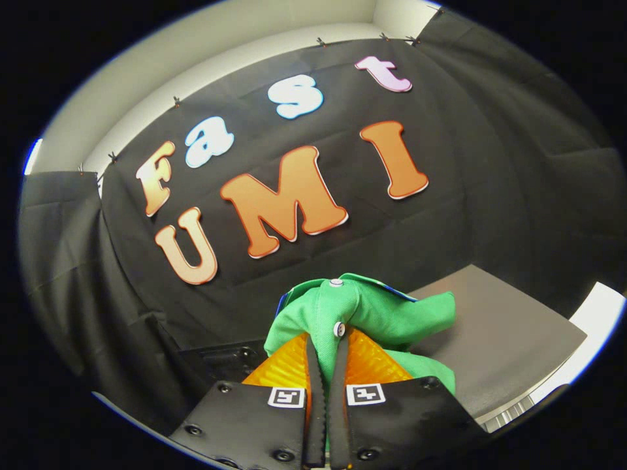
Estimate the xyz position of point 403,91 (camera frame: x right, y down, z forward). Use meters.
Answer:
(0.368, -0.715, 0.624)

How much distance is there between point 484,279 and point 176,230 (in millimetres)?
1109

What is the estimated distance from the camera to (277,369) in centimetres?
8.9

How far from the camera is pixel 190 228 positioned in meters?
0.776

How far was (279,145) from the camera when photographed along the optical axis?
70.7cm

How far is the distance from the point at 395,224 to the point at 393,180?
0.601 ft

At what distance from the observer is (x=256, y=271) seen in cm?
77.4

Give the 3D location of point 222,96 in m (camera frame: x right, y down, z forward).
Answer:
(-0.444, -0.744, 0.701)

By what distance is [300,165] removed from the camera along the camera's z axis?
708mm

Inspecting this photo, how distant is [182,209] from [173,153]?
0.333 metres

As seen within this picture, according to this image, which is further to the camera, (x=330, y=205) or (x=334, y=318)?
(x=330, y=205)

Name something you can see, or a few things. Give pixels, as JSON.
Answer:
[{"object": "green garment", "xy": [373, 313]}]

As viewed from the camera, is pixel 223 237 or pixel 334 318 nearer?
pixel 334 318

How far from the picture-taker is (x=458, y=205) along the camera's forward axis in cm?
67.2

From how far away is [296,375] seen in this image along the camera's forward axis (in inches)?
3.25

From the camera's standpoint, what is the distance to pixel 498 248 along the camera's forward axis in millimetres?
669

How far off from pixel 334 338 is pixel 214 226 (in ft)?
2.533
